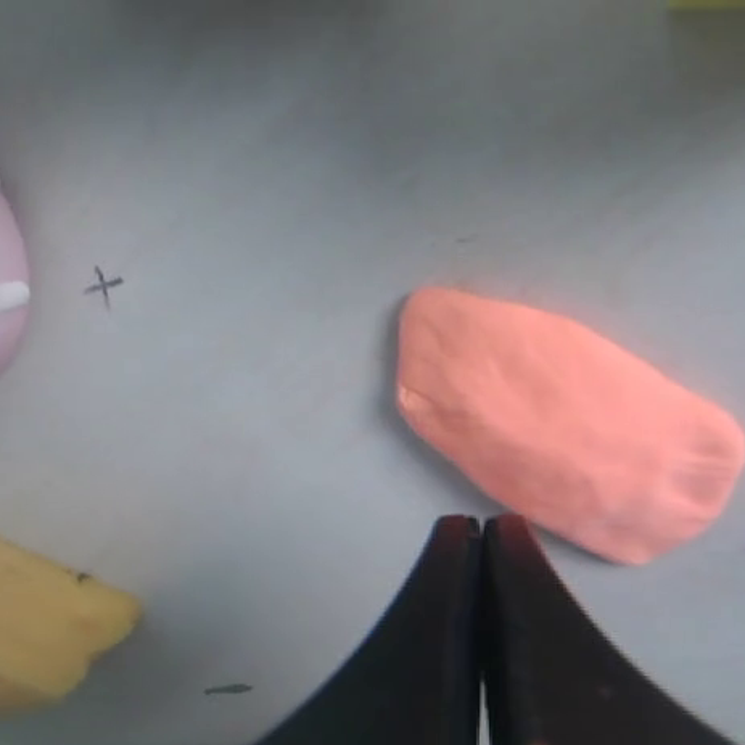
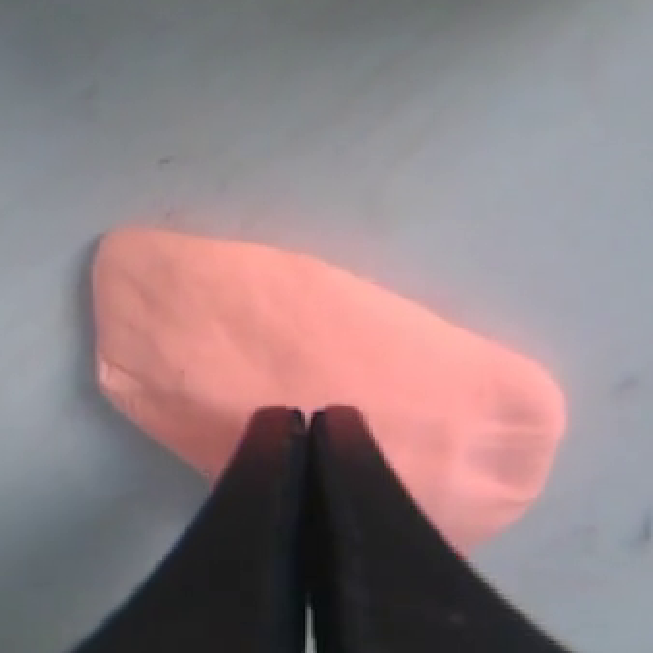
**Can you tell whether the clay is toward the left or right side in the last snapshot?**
Left.

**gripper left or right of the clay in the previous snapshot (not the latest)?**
Left.

